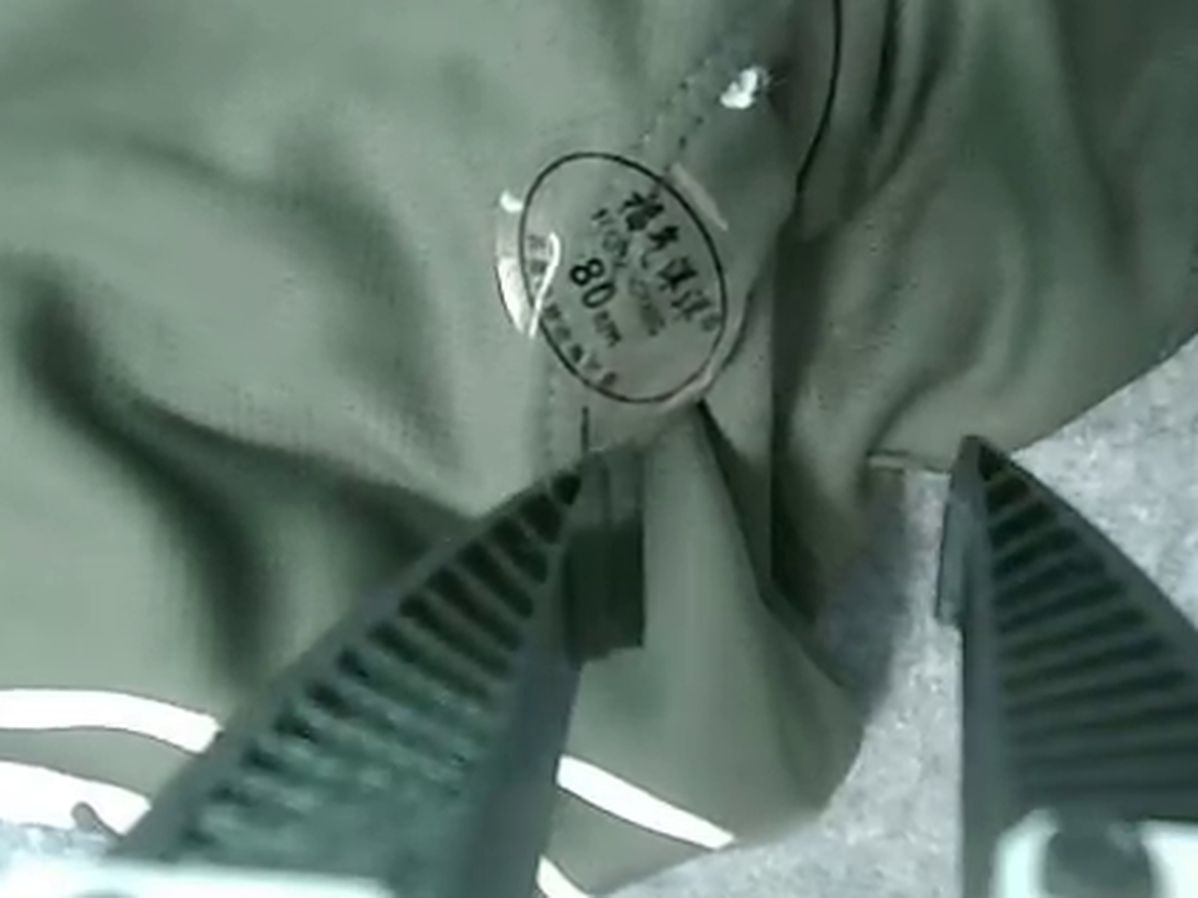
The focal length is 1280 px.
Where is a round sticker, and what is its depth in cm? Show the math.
Pixel: (624, 287)
Edges: (522, 279), (723, 279)
Apparent size = 723 − 522 = 201 px
Actual size ≈ 2.3 cm
Depth = focal length × actual size / apparent size = 1280 × 2.3 / 201 = 14.6 cm
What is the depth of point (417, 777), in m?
0.086
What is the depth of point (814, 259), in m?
0.174
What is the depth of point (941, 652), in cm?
20.0
